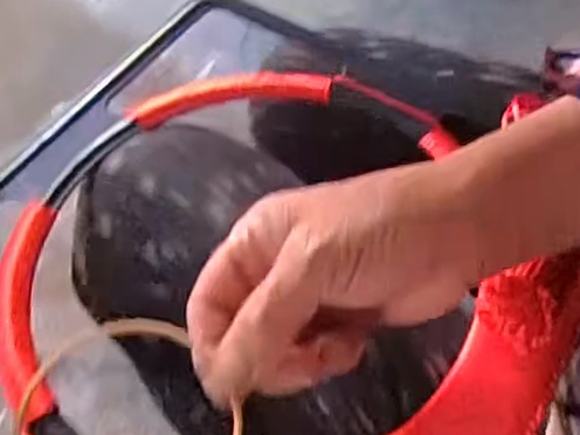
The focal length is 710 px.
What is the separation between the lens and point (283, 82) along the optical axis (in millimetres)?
462

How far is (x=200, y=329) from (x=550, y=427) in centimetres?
16.7

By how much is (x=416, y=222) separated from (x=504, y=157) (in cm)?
5.2

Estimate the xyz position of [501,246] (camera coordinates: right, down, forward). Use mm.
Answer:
(93, 13, 303)

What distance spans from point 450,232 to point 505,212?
0.105 ft

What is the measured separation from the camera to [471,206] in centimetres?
28.6

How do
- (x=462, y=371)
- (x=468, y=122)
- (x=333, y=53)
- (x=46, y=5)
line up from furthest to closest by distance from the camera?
(x=46, y=5) > (x=333, y=53) > (x=468, y=122) > (x=462, y=371)

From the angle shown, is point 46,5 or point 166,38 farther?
point 46,5

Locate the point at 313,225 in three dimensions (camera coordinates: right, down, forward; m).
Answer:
(0.010, 0.003, 0.274)

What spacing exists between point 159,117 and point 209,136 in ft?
0.106

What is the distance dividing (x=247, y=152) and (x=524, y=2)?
71.0 centimetres

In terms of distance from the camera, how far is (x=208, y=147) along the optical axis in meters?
0.450

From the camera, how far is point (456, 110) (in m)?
0.448

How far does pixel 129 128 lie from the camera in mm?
455

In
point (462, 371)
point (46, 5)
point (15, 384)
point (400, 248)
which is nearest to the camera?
point (400, 248)

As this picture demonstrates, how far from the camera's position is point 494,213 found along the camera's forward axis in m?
0.294

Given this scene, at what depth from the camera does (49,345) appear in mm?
841

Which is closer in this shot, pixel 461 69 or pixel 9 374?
pixel 9 374

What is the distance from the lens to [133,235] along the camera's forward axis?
41.7 centimetres

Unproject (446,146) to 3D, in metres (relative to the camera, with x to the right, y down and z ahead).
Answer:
(0.096, -0.043, 0.425)

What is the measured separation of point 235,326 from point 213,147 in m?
0.200

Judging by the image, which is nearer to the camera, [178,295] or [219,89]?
[178,295]

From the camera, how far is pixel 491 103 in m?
0.444
